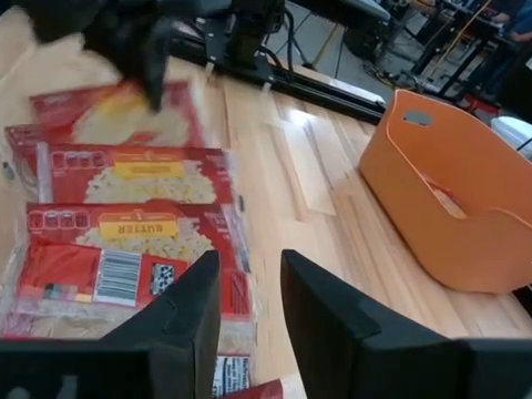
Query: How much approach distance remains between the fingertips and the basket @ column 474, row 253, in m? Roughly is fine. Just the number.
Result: 0.24
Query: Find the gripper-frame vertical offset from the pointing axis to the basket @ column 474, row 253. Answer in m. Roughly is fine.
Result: down: 0.13
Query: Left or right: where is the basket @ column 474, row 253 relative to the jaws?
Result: right
